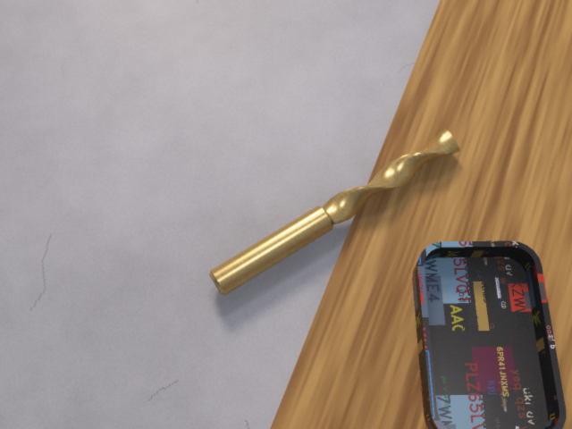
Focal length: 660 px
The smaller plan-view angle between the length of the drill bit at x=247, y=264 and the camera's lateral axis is 33°.
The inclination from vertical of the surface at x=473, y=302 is 90°.
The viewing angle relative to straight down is 24°.
